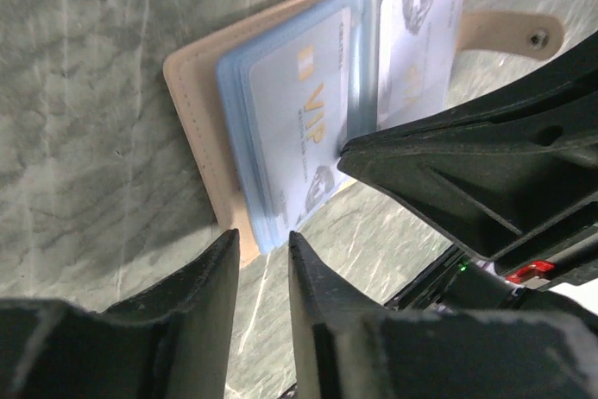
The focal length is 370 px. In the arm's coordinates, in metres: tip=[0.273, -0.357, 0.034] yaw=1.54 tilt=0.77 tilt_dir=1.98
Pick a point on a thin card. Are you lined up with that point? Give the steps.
Thin card: pixel (299, 77)
Going straight down, the gripper lands at: (249, 226)
Gap right in the picture ≈ 0.022 m
Gap up in the picture ≈ 0.058 m
Picture right, in the arm's axes = (cos(yaw), sin(yaw)) = (cos(1.54), sin(1.54)) = (0.031, 1.000)
Picture up, in the arm's axes = (-sin(yaw), cos(yaw)) = (-1.000, 0.031)
Move = gap right × picture right + gap up × picture up = 0.022 × (0.031, 1.000) + 0.058 × (-1.000, 0.031) = (-0.057, 0.024) m
New position = tip + move = (0.273, -0.357) + (-0.057, 0.024) = (0.216, -0.333) m
Distance to move = √((-0.057)² + 0.024²) = 0.062 m
Lined up (within 0.02 m)? 0.062 ≥ 0.02, so no
